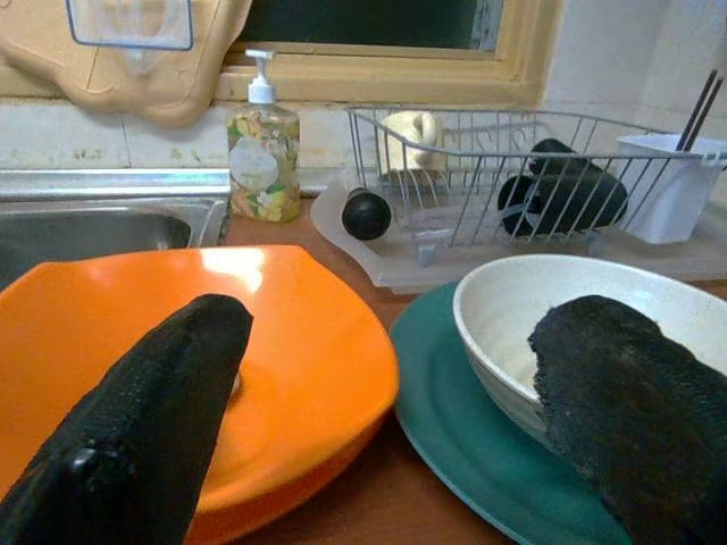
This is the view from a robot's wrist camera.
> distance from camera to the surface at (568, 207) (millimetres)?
443 mm.
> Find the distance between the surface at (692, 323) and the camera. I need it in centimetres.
25.6 cm.
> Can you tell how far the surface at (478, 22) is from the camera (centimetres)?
67.0 cm.
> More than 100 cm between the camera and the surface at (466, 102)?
No.
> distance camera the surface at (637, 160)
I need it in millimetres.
420 mm.
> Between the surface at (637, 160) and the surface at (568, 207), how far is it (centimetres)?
7.1 cm.
